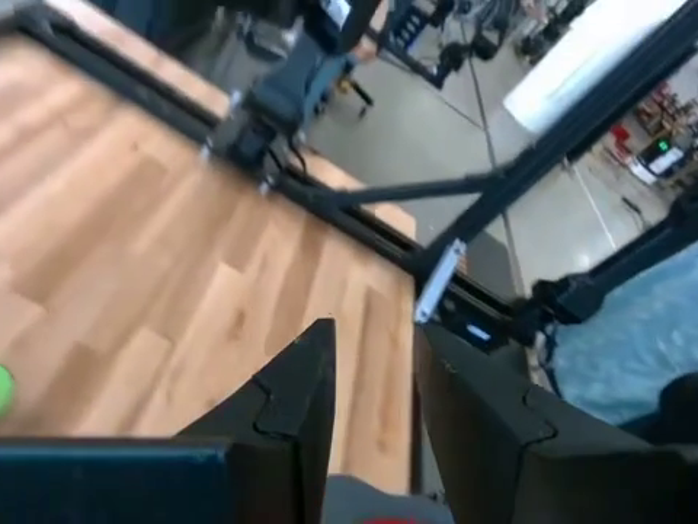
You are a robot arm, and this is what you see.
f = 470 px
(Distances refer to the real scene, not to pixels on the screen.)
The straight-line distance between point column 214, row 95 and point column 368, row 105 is 8.8 ft.
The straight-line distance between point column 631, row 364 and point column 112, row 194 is 7.3 ft.
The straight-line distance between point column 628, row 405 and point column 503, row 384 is 7.9 ft.
